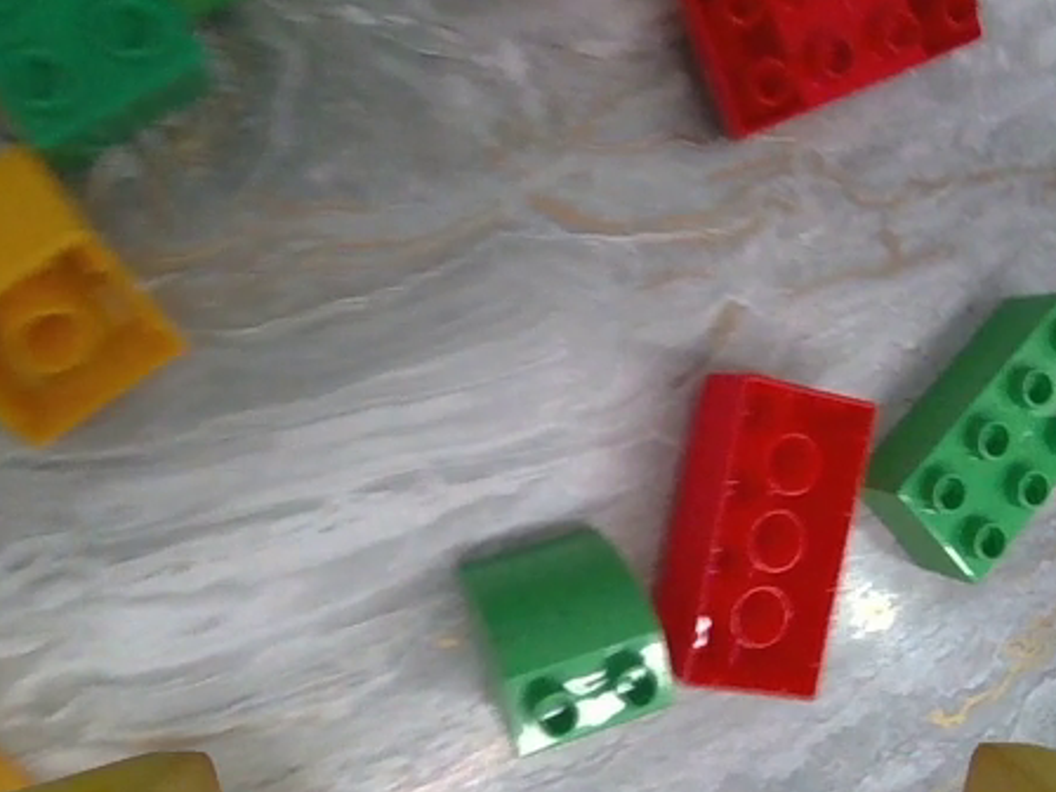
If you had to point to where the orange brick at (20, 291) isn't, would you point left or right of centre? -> right
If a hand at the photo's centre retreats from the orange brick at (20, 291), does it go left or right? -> right
